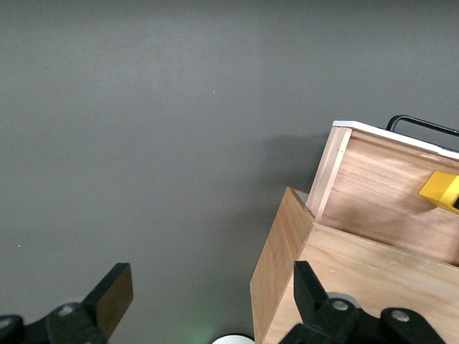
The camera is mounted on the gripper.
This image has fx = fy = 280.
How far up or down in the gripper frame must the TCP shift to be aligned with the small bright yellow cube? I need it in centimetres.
From the hand camera's perspective, the small bright yellow cube is offset from the gripper centerline by 1.4 cm up.
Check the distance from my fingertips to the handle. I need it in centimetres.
Distance from the claw tips to the handle is estimated at 41.6 cm.
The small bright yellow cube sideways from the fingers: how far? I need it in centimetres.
The left-right offset of the small bright yellow cube with respect to the end effector is 34.6 cm right.
